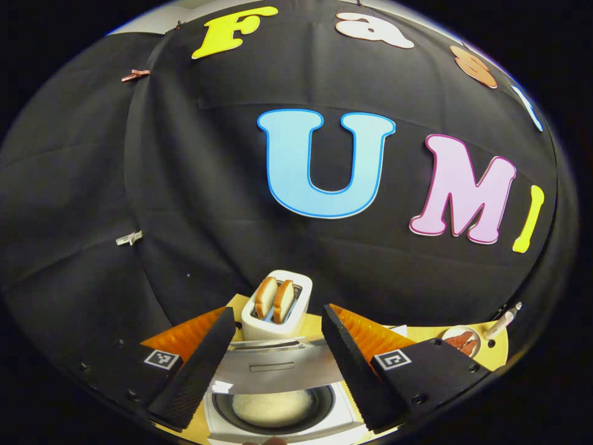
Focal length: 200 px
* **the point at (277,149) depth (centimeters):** 47
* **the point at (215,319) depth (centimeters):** 12
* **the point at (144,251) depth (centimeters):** 59
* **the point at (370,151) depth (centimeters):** 42
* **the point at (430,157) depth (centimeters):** 39
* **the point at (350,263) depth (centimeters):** 53
